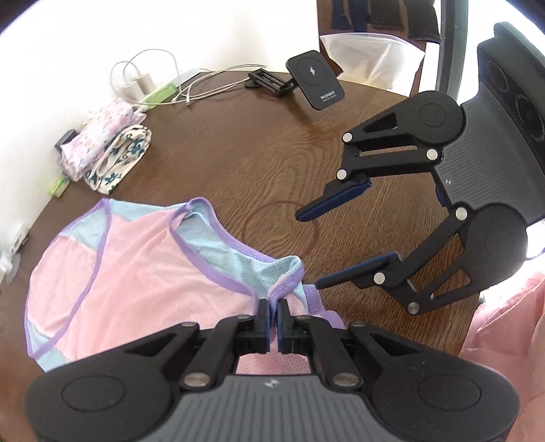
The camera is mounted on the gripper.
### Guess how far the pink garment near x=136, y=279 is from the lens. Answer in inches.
about 10.0 inches

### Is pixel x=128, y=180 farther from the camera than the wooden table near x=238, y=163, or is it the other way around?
pixel x=128, y=180

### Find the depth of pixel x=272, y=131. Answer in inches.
about 13.4 inches

